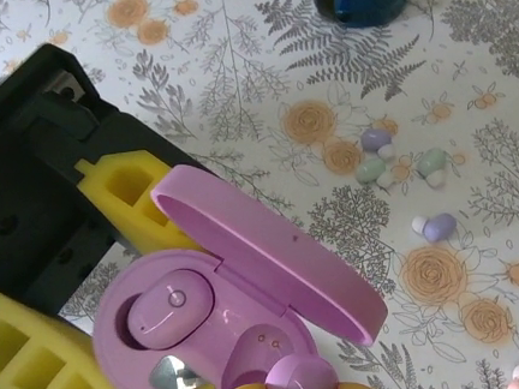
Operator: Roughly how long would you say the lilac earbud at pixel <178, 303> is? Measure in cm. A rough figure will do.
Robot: ~2 cm
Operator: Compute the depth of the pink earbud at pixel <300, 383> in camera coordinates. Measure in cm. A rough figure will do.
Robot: ~9 cm
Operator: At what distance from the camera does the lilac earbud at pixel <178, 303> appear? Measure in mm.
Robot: ~112 mm
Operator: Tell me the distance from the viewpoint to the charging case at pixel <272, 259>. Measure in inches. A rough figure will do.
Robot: ~4 in
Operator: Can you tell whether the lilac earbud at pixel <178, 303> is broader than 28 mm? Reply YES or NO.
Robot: NO
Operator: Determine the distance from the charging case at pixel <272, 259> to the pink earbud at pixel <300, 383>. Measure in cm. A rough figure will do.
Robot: ~2 cm
